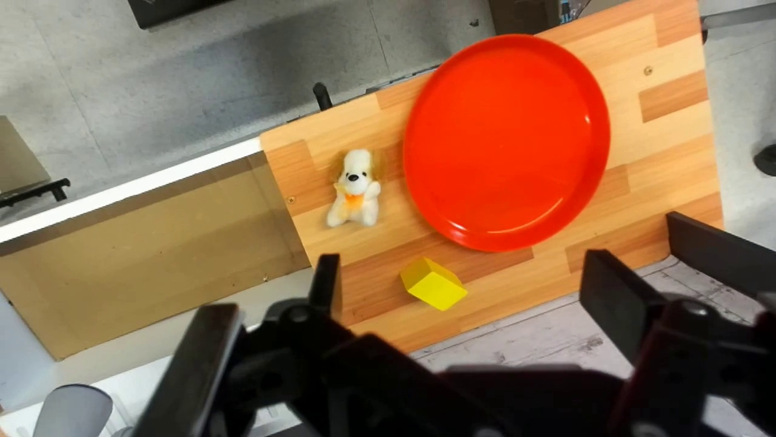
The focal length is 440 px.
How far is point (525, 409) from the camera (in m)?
0.08
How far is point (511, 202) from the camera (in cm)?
40.0
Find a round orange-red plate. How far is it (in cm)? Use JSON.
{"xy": [505, 142], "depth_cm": 38.8}
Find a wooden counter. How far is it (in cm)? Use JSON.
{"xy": [661, 136], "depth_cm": 39.6}
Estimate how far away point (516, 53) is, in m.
0.36
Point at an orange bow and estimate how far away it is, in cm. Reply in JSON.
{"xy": [354, 201], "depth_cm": 36.8}
